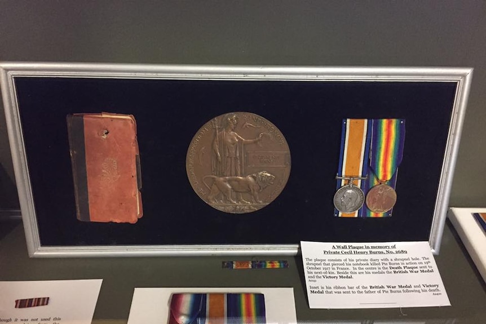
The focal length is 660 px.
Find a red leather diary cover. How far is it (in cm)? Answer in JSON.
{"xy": [105, 167], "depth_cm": 73.1}
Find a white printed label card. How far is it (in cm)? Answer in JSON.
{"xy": [371, 275], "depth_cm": 74.6}
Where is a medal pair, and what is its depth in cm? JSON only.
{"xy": [369, 167], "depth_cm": 74.4}
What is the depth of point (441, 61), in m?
0.720
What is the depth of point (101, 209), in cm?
74.7
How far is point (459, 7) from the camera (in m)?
0.699
